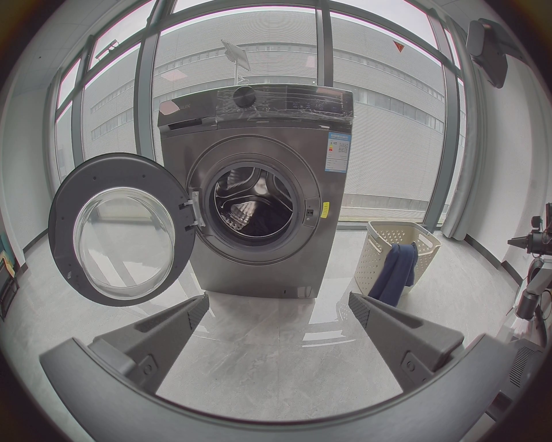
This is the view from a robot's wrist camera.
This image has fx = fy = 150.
the surface at column 149, row 201 → the surface at column 387, row 251 length (inches):
32.4
the surface at column 223, row 95 → the surface at column 150, row 229 length (inches):
15.9
the surface at column 310, row 263 → the surface at column 273, row 259 length (inches):
5.7
viewer distance to the surface at column 328, row 297 (inches):
27.0
